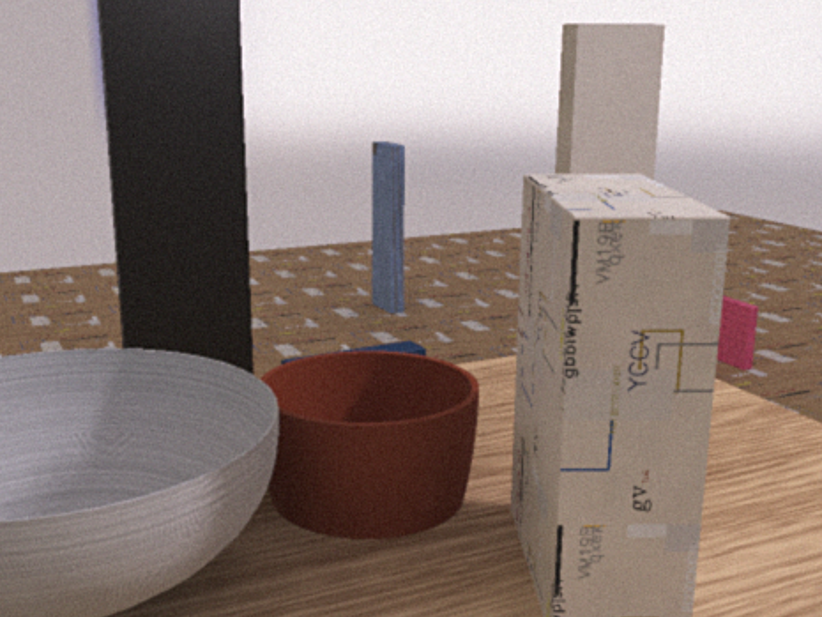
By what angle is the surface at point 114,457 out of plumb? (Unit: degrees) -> about 47°
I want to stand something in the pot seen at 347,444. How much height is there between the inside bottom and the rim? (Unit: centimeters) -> about 6.6 cm
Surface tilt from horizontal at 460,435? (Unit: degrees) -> about 86°
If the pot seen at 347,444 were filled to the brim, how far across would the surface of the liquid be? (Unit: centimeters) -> about 12.8 cm
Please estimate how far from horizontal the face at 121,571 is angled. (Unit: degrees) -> about 71°
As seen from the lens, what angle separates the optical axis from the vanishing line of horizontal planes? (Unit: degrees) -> about 15°
